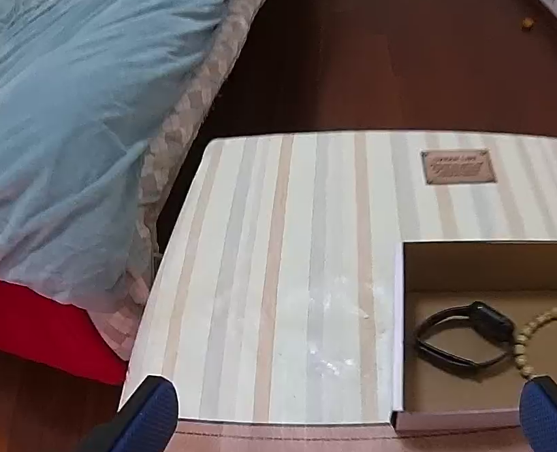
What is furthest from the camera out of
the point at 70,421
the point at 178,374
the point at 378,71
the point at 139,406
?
the point at 378,71

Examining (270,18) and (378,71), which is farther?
(270,18)

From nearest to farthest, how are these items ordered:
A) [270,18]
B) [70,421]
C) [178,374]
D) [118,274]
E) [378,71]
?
[178,374] → [118,274] → [70,421] → [378,71] → [270,18]

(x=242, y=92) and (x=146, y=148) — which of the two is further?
(x=242, y=92)

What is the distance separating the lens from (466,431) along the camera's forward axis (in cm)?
24.8

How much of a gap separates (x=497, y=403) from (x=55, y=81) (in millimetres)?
539

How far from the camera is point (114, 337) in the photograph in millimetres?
486

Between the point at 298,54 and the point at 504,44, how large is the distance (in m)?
0.789

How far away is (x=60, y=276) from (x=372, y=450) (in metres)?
0.324

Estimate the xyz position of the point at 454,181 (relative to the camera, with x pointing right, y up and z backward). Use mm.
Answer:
(174, 46, -390)

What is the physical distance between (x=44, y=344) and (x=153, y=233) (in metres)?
0.278

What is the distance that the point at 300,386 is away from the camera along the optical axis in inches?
11.91

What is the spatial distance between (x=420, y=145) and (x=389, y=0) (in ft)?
5.327

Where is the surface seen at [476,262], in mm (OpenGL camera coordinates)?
(145, -25, -281)

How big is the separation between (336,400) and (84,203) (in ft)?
0.962

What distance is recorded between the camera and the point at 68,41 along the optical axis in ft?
1.721

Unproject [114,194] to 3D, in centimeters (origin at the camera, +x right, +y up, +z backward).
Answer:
(-17.1, 3.4, -40.9)

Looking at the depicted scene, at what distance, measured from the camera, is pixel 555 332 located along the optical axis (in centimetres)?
27.2

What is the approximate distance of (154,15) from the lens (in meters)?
0.555

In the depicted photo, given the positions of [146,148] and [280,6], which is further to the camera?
[280,6]

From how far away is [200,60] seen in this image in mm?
601

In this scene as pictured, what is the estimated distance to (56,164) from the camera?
36.9 centimetres

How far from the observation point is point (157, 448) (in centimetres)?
9.2
